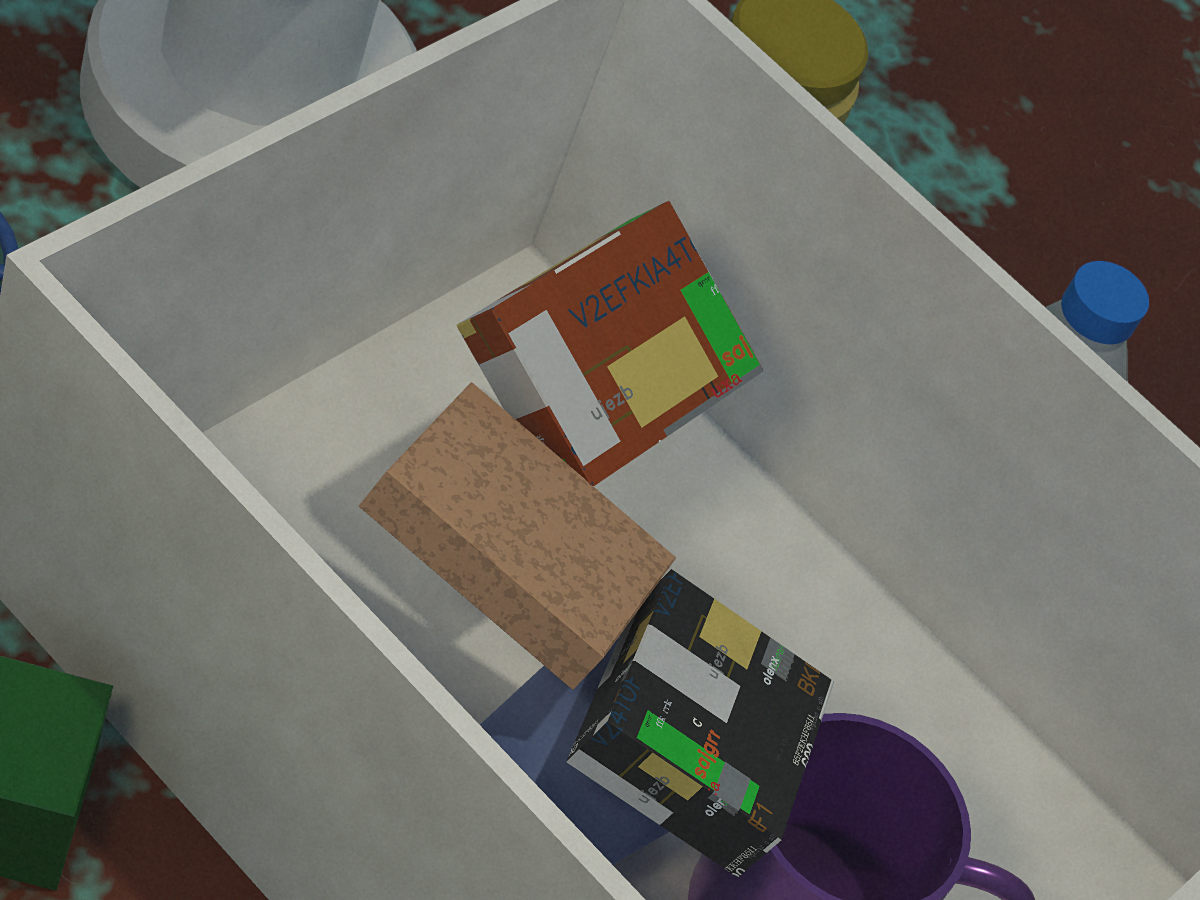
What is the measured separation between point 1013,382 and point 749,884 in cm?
21.0

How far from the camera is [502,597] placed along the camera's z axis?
3.007 feet

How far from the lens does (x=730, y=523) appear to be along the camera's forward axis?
44.15 inches

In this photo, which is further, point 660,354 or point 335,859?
point 660,354

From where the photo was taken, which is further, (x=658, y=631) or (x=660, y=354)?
(x=660, y=354)

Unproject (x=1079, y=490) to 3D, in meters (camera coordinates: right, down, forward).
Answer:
(0.176, 0.015, 1.022)

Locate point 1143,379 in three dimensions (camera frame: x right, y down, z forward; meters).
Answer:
(0.242, -0.031, 1.238)

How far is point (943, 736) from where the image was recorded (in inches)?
42.74

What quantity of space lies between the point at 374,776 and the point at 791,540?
0.976 ft

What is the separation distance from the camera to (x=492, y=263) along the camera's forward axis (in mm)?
1168

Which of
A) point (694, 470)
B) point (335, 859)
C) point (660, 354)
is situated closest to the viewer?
point (335, 859)

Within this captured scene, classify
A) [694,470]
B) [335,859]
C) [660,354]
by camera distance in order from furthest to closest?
1. [694,470]
2. [660,354]
3. [335,859]

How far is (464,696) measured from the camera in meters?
1.04

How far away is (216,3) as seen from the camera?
109.7cm

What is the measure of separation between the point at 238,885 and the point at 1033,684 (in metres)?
0.32

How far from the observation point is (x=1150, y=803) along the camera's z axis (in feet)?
3.52

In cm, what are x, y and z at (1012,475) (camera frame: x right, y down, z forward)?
(15.5, 1.0, 104.3)

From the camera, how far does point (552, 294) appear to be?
3.178 feet

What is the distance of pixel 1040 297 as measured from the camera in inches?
49.29

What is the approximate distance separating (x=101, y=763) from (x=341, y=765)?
135mm

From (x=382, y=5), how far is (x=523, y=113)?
14.9 centimetres

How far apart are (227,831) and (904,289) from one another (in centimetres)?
31.8
